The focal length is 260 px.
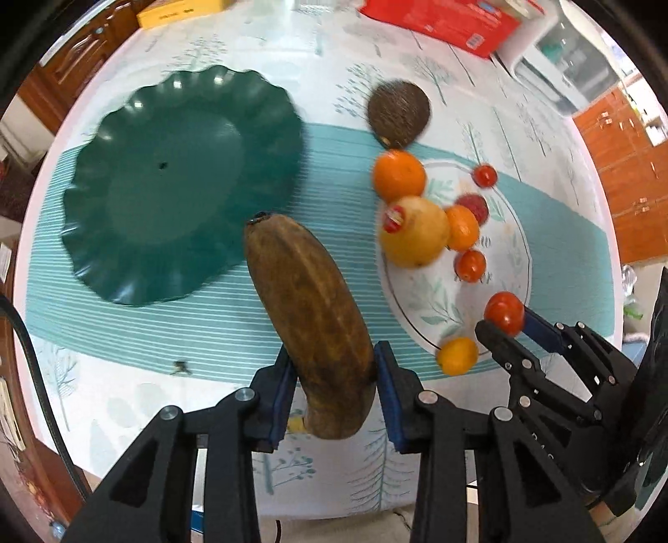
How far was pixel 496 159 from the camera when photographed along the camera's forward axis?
0.805ft

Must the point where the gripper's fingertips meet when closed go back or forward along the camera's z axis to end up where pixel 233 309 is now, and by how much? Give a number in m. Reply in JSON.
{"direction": "forward", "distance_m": 0.041}

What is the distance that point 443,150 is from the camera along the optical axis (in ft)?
0.746

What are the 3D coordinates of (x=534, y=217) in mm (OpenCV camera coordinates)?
(258, -83, 245)

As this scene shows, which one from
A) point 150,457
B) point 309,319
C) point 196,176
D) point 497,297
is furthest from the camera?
point 196,176

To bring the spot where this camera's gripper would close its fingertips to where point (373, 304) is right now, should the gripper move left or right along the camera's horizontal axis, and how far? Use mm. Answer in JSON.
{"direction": "right", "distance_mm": 31}

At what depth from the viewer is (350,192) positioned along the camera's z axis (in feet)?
0.655

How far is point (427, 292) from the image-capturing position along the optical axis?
0.657 feet

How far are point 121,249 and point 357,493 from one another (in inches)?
11.14

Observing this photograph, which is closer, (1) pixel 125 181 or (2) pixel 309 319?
(2) pixel 309 319

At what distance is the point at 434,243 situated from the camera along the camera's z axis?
5.96 inches

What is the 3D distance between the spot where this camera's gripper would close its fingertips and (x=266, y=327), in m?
0.064

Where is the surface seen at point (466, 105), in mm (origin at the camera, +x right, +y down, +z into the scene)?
(183, -242, 253)

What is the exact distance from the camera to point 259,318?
17.4 cm

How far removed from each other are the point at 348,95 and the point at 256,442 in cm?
29.0

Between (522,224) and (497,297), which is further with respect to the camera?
(522,224)

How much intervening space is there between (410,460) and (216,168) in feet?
0.967

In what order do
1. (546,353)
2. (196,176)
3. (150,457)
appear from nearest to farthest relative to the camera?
(150,457), (196,176), (546,353)

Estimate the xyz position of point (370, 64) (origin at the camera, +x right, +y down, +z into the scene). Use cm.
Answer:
(4.7, -27.4, 23.2)

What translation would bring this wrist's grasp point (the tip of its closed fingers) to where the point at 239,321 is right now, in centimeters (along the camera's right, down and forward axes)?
(-6.5, -0.8, 4.1)

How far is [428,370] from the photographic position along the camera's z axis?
192mm

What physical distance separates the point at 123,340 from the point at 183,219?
10.9 cm

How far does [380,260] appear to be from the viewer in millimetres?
196

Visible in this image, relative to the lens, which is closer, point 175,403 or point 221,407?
point 221,407

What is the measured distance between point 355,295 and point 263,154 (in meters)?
0.129

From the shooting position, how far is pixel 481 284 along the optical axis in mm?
213

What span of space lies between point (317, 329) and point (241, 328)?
0.338 feet
